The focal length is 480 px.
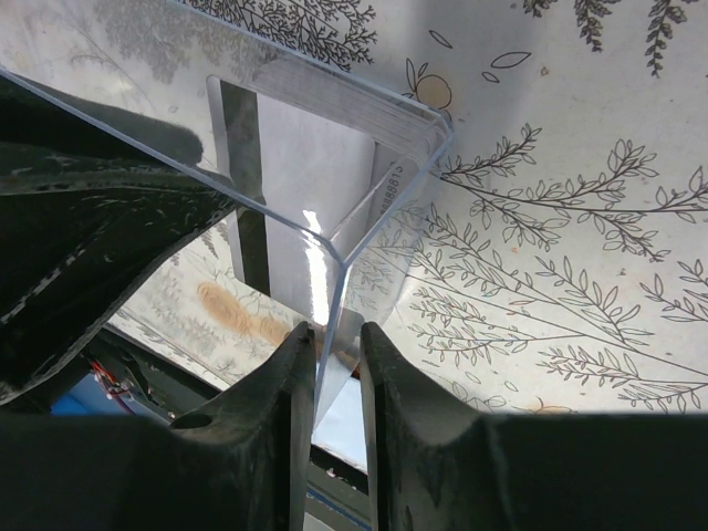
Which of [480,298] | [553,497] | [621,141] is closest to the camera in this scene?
[553,497]

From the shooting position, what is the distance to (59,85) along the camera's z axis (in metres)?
0.220

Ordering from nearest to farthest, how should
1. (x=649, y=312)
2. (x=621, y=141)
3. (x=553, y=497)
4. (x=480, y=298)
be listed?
(x=553, y=497) < (x=621, y=141) < (x=649, y=312) < (x=480, y=298)

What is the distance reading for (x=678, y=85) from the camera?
10.1 centimetres

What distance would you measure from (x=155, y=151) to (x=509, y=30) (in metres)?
0.095

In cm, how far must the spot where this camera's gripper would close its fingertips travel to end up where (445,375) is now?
7.8

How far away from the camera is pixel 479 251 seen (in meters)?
0.156

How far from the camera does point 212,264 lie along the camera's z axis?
0.828 ft

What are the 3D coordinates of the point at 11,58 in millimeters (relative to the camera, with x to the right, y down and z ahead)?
(-167, -101, 228)

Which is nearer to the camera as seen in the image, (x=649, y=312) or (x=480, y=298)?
(x=649, y=312)

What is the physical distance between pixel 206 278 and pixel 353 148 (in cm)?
15.8

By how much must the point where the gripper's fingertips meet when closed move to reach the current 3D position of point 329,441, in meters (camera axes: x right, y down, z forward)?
(-0.012, 0.099, 0.171)

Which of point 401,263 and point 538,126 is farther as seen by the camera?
point 401,263

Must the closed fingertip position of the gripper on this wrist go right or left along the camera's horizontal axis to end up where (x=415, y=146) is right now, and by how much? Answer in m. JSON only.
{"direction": "right", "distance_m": 0.022}

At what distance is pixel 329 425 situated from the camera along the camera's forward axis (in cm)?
30.1

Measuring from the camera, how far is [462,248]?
0.520 ft

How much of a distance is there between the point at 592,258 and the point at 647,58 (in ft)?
0.179

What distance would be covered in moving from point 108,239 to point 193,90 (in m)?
0.077

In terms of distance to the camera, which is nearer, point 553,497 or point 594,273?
point 553,497

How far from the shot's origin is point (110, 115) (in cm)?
13.2

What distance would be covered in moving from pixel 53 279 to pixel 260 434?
87mm

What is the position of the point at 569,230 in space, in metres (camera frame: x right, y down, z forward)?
(0.060, -0.010, 0.135)

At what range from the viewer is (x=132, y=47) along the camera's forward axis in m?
0.178

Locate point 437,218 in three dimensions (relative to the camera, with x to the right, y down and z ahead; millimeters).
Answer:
(27, -15, 156)

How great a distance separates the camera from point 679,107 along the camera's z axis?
104mm

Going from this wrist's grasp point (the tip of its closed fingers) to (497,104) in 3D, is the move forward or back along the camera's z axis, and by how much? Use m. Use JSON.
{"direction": "back", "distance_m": 0.026}

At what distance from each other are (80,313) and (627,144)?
146 millimetres
